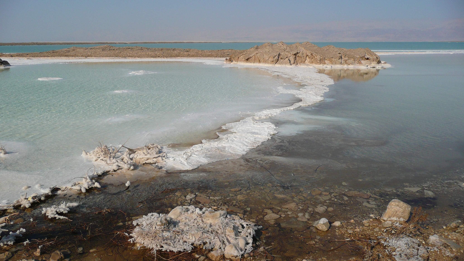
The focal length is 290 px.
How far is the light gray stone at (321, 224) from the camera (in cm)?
332.0
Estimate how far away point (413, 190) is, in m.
4.340
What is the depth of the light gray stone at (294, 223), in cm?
343.6
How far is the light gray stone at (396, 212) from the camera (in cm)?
342.0
